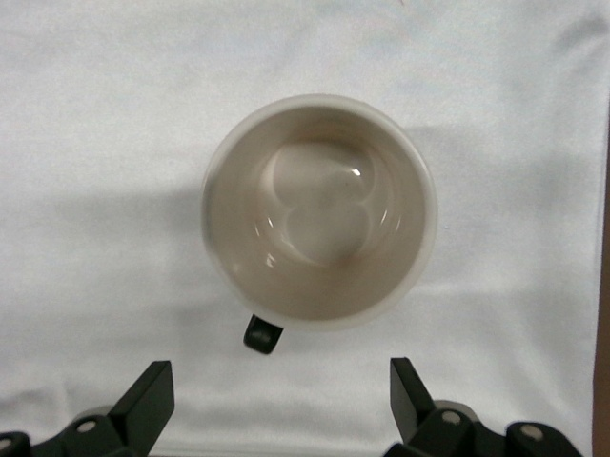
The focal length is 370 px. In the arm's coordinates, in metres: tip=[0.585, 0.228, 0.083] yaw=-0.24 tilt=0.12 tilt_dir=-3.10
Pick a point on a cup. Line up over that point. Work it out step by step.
Cup: pixel (318, 208)
Where the gripper would land: (295, 327)
Error right in the picture ≈ 0.010 m
Error up in the picture ≈ 0.062 m
Picture right, in the arm's axes = (cos(yaw), sin(yaw)) = (cos(-0.24), sin(-0.24)) = (0.971, -0.238)
Picture up, in the arm's axes = (-sin(yaw), cos(yaw)) = (0.238, 0.971)
Move = error right * picture right + error up * picture up = 0.010 * (0.971, -0.238) + 0.062 * (0.238, 0.971) = (0.024, 0.058) m
New position = tip + move = (0.585, 0.228) + (0.024, 0.058) = (0.609, 0.286) m
Distance to move = sqrt(0.024^2 + 0.058^2) = 0.063 m
Already lined up (within 0.02 m)? 0.063 >= 0.02, so no
